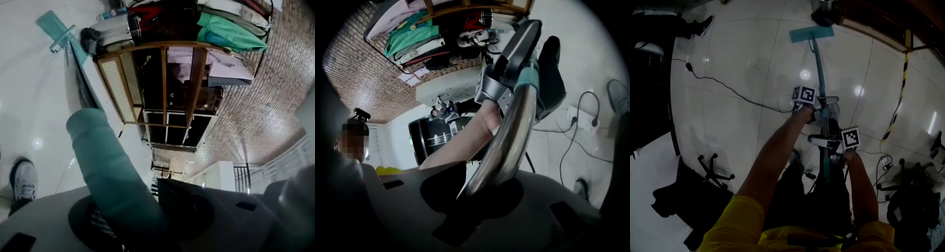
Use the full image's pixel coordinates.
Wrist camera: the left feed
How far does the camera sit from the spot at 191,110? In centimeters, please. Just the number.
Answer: 72.1
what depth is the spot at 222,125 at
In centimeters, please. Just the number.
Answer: 177.5
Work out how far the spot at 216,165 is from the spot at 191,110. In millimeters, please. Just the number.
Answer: 3457
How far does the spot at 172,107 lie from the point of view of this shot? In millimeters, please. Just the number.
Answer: 1089
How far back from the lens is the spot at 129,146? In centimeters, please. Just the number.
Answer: 124.1
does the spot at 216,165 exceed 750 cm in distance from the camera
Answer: no
